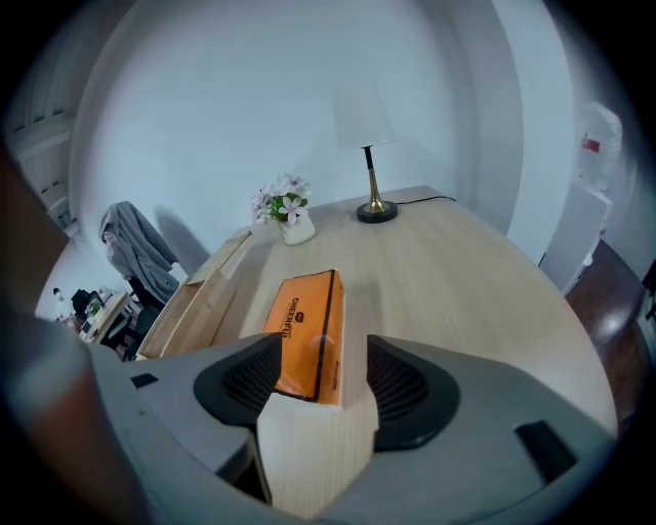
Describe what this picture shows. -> A gripper with black fingertips is positioned around an orange package on a light wooden table, with a lamp, a small pot of flowers and a wooden box nearby.
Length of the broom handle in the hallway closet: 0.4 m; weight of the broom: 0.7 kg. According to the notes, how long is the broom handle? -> 0.4 m
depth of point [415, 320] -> 19.7 centimeters.
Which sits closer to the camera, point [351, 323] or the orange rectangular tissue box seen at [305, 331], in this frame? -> The orange rectangular tissue box seen at [305, 331].
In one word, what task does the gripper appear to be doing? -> Grasping
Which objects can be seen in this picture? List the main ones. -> Orange package, table lamp, potted flowers, wooden box, table, grey jacket, gripper
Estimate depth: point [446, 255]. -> 27.2 centimeters.
